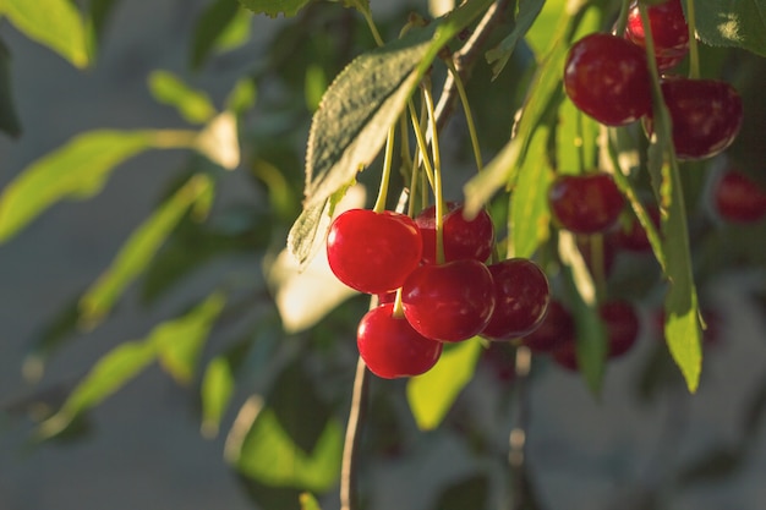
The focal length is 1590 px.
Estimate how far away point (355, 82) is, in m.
0.289
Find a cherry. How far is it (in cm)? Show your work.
Position in the image: (701, 115)
Edges: (669, 78), (726, 147)
Span in pixels = √((726 - 669)² + (147 - 78)²) = 89 px
Actual span ≈ 1.9 cm
Distance from the camera = focal length × actual span / span in pixels = 1590 × 1.9 / 89 = 33.9 cm
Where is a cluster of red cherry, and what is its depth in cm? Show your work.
Position in the image: (432, 284)
Edges: (329, 264), (545, 308)
Span in pixels = √((545 - 329)² + (308 - 264)²) = 220 px
Actual span ≈ 4.7 cm
Distance from the camera = focal length × actual span / span in pixels = 1590 × 4.7 / 220 = 34.0 cm
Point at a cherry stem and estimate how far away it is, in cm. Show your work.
Position in the image: (466, 113)
Edges: (450, 59), (481, 169)
Span in pixels = √((481 - 450)² + (169 - 59)²) = 114 px
Actual span ≈ 2.5 cm
Distance from the camera = focal length × actual span / span in pixels = 1590 × 2.5 / 114 = 34.9 cm
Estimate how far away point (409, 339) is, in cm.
35.2
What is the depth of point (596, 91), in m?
0.332
